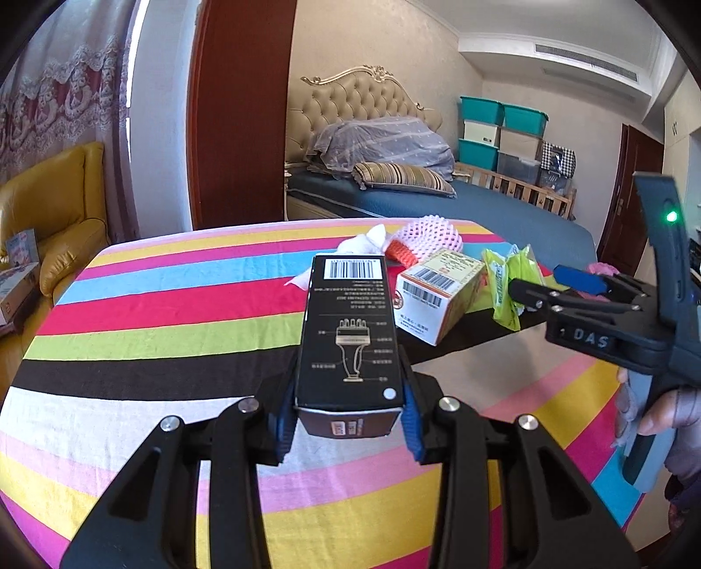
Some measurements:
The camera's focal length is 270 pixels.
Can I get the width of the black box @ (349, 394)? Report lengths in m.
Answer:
About 0.035 m
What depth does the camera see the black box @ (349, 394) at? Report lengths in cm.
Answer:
About 8.4 cm
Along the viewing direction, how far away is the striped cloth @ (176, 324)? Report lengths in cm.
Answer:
About 21.6 cm
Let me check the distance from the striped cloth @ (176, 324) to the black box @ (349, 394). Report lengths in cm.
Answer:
About 20.9 cm
